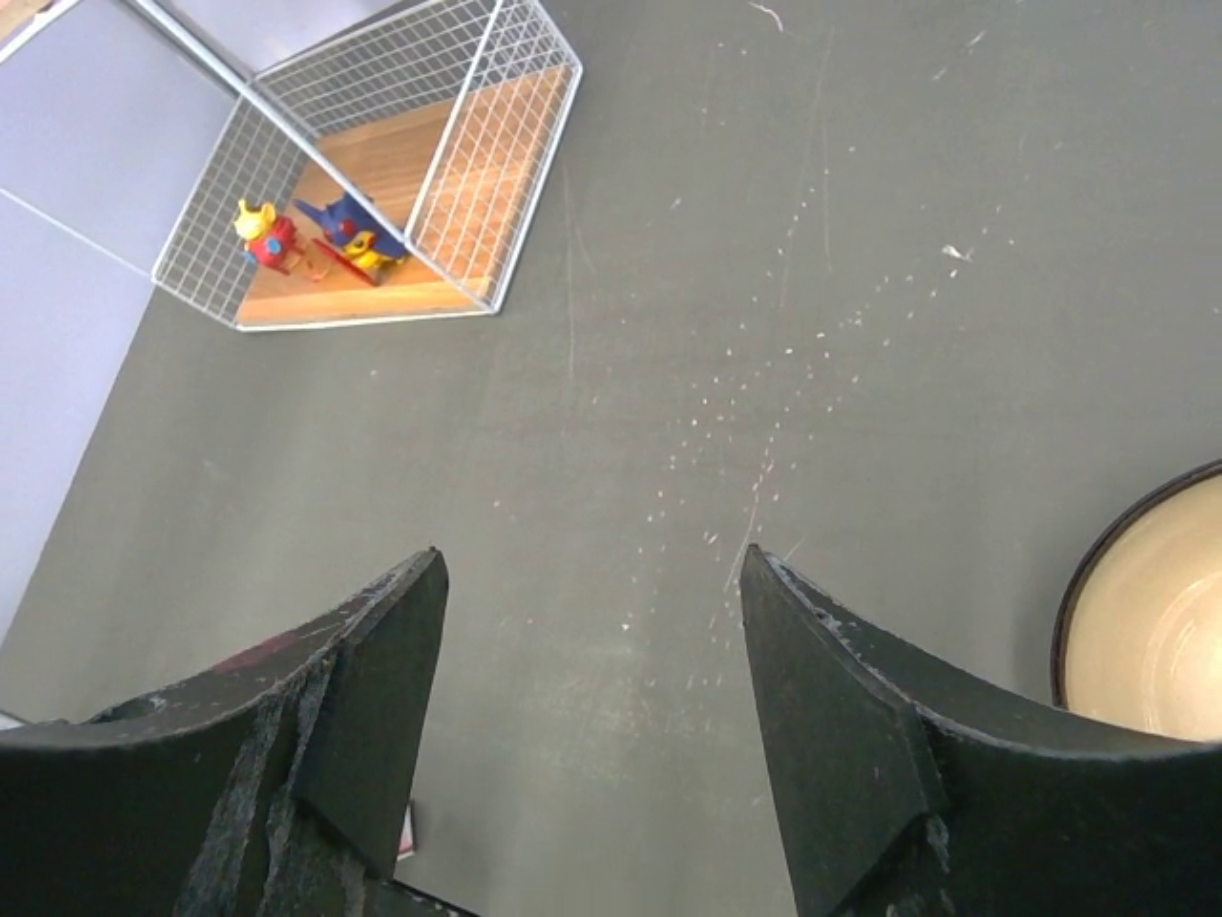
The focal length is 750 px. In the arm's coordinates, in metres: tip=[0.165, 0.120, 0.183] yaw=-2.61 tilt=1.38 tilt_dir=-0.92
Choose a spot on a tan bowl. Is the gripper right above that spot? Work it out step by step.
Tan bowl: at (1138, 625)
Where the gripper would land: (840, 700)
Offset right in the picture ≈ 0.097 m
Offset up in the picture ≈ 0.005 m
Picture right, in the arm's axes = (cos(yaw), sin(yaw)) = (cos(-2.61), sin(-2.61)) = (-0.862, -0.507)
Picture up, in the arm's axes = (-sin(yaw), cos(yaw)) = (0.507, -0.862)
Move = offset right * picture right + offset up * picture up = 0.097 * (-0.862, -0.507) + 0.005 * (0.507, -0.862) = (-0.081, -0.053) m
New position = tip + move = (0.165, 0.120) + (-0.081, -0.053) = (0.084, 0.067) m
Length of the move = sqrt((-0.081)^2 + (-0.053)^2) = 0.097 m
Lined up (within 0.02 m)? 0.097 >= 0.02, so no
